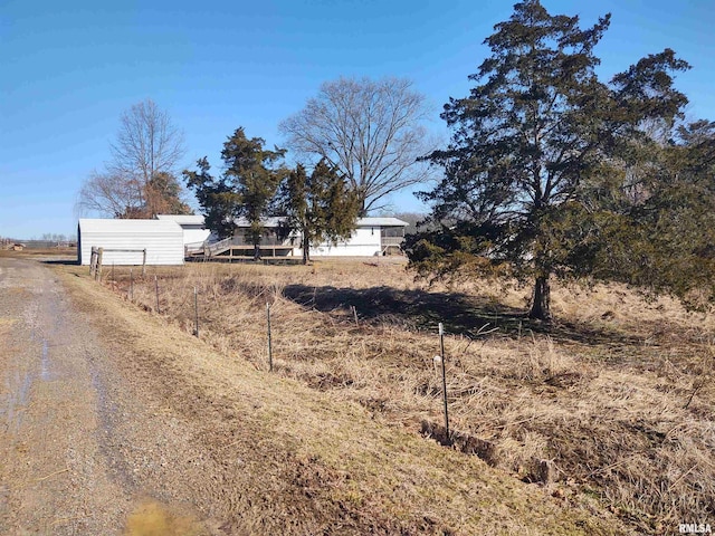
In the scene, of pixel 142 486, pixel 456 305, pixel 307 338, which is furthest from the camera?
pixel 456 305

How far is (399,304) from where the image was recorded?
16562 mm

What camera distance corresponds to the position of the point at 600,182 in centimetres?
1157

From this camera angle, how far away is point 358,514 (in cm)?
347

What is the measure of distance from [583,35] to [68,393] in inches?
550

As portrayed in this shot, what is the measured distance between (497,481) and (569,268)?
8.84 meters

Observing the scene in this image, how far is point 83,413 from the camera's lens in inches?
209

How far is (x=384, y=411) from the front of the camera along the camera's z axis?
623 cm

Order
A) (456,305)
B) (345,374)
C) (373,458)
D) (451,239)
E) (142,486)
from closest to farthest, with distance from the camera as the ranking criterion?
(142,486)
(373,458)
(345,374)
(451,239)
(456,305)

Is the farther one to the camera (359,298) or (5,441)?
(359,298)

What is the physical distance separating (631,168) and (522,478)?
10072 mm

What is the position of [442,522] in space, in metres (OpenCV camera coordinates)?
(0.60, 1.79, 3.41)

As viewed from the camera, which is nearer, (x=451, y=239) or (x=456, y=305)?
(x=451, y=239)

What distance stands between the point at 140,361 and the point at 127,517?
4804 millimetres

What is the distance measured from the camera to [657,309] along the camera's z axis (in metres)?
14.0

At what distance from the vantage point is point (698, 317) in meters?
12.9

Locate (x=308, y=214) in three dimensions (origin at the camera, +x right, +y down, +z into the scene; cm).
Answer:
(-333, -363, 3312)

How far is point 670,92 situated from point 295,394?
37.9ft

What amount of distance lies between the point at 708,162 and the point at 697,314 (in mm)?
4057

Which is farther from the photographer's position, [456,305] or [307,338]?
[456,305]

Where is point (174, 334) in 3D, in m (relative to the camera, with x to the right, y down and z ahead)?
(-4.12, 1.50, 10.91)

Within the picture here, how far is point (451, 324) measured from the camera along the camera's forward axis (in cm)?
1373

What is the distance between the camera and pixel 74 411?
17.7 feet
